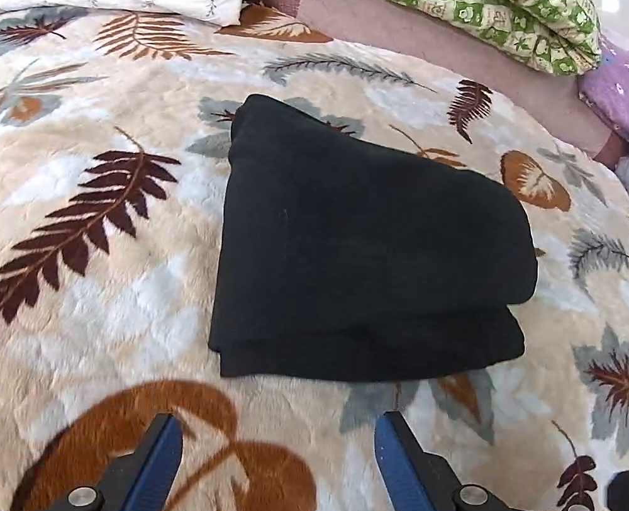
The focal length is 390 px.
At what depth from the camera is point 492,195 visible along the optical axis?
230 millimetres

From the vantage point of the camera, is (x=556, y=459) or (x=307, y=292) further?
(x=556, y=459)

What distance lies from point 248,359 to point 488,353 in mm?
137

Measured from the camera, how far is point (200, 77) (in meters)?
0.348

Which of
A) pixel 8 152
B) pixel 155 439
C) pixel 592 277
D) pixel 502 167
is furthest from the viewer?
pixel 502 167

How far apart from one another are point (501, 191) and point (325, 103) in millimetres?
210

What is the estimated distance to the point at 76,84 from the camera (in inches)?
11.43

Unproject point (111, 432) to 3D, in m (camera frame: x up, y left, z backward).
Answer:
(-0.076, 0.090, -0.141)

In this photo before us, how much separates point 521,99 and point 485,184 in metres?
0.485

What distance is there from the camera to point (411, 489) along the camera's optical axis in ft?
0.253

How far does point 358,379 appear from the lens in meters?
0.192

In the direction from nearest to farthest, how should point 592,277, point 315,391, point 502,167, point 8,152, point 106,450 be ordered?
1. point 106,450
2. point 315,391
3. point 8,152
4. point 592,277
5. point 502,167

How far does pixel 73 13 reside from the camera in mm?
378

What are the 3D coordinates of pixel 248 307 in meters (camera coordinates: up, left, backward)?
(-0.024, 0.030, -0.174)

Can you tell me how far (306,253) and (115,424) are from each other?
0.392 ft

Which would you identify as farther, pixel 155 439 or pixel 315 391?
pixel 315 391

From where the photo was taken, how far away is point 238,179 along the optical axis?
0.651 ft

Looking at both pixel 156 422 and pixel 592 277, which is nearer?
pixel 156 422

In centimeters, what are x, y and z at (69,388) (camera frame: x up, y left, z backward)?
(-5.8, 11.3, -14.5)

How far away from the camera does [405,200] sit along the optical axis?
21.3 cm

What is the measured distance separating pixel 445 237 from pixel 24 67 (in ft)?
1.442

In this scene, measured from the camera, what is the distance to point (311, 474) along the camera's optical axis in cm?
16.2

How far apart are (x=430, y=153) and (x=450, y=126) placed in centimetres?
9.4
